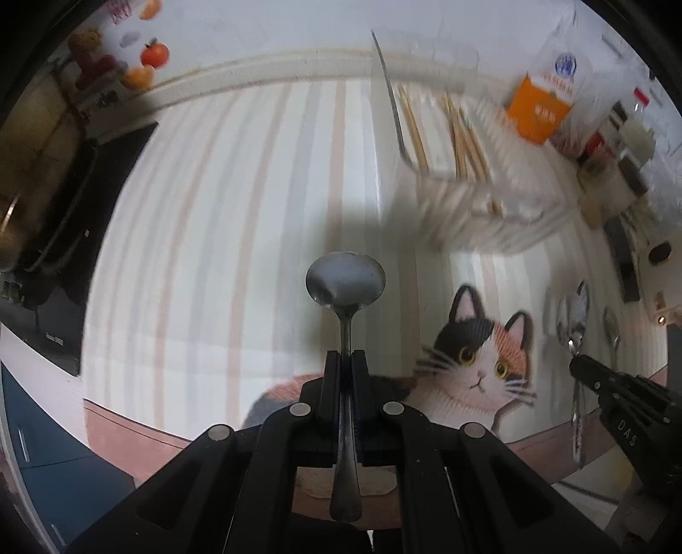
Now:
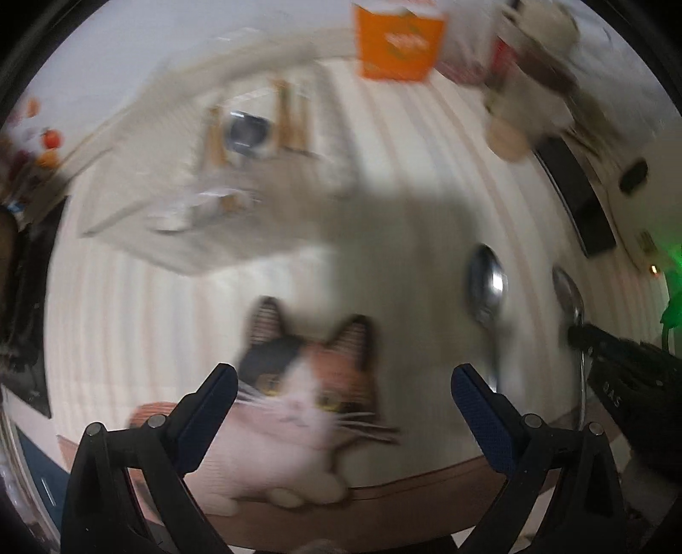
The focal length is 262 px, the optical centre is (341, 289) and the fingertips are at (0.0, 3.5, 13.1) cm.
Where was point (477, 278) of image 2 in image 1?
[575, 303]
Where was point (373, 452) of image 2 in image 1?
[518, 413]
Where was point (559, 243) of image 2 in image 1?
[611, 289]
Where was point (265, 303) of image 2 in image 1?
[464, 290]
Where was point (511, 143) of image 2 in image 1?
[595, 215]
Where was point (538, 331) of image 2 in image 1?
[599, 350]
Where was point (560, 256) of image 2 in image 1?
[611, 299]
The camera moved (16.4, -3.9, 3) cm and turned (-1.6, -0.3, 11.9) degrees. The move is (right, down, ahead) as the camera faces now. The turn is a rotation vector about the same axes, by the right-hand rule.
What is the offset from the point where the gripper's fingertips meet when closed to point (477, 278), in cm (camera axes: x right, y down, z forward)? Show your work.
In image 1: (575, 303)
Lens distortion: too large to triangulate
Depth ≈ 16.8 cm
Right of the camera ≈ 9.6 cm
Down from the camera ≈ -0.8 cm
From the fingertips = (right, down, depth) − fingertips = (9.6, -0.8, 16.8) − (0.0, 3.5, 13.1) = (9.6, -4.3, 3.7) cm
Between the fingers? no
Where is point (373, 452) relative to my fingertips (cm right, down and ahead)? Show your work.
In image 1: (518, 413)
Lens distortion: too large to triangulate
Depth ≈ 15.4 cm
Right of the camera ≈ 2.2 cm
Down from the camera ≈ 11.3 cm
From the fingertips = (right, down, depth) − fingertips = (2.2, 11.3, 15.4) − (0.0, 3.5, 13.1) = (2.2, 7.8, 2.3) cm
Between the fingers? no
